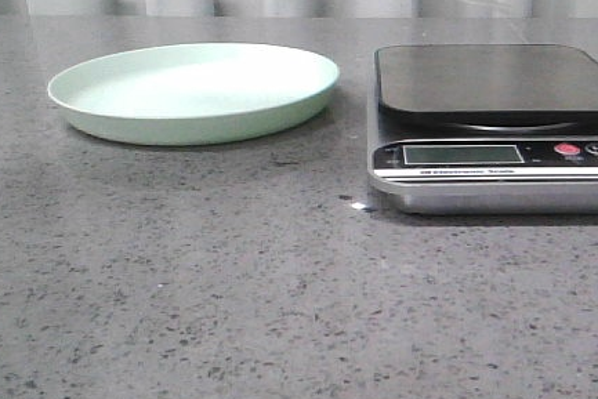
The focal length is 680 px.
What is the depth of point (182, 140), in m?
0.373
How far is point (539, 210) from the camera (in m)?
0.298
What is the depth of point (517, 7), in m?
0.760
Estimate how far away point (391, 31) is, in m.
0.768
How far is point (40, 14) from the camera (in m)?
0.768
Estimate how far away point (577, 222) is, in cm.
30.0
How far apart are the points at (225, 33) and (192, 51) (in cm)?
32.3
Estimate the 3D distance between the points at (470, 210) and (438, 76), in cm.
57.1
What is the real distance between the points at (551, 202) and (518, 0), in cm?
51.6
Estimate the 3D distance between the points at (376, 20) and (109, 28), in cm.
31.6
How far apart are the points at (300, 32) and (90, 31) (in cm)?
24.3
